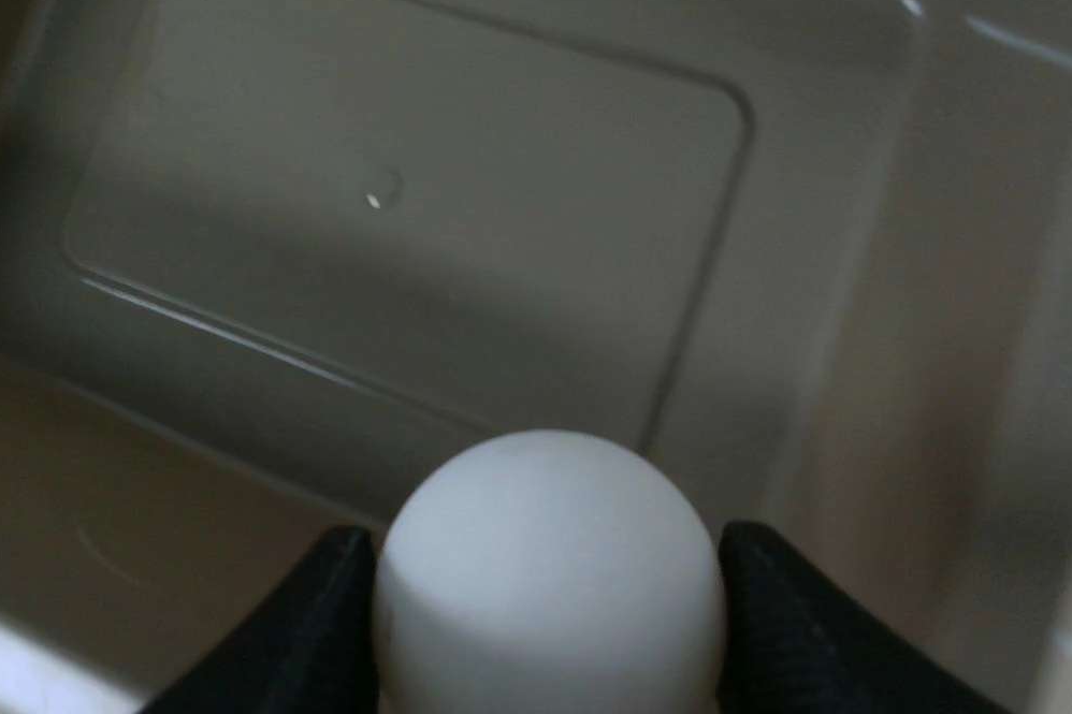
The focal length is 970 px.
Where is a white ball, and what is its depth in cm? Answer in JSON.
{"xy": [547, 599], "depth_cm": 9.4}
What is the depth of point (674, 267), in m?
0.24
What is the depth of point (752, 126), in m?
0.24
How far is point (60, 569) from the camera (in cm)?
18.2
